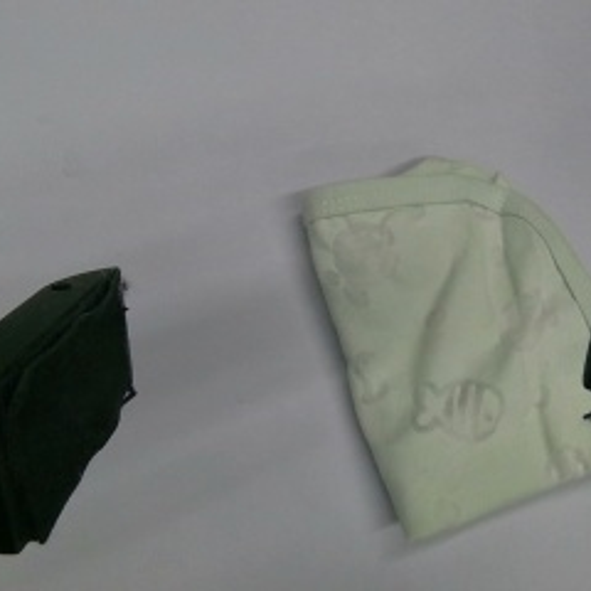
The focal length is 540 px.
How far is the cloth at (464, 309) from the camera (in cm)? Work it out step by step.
Physical size ≈ 12.7 cm
Opposite edges: (423, 164), (518, 501)
Size in pixels = √((518 - 423)² + (501 - 164)²) = 350 px
Distance from the camera = focal length × physical size / size in pixels = 540 × 12.7 / 350 = 19.6 cm
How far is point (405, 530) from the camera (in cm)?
17.0
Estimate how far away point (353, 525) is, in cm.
17.6
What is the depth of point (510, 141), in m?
0.250
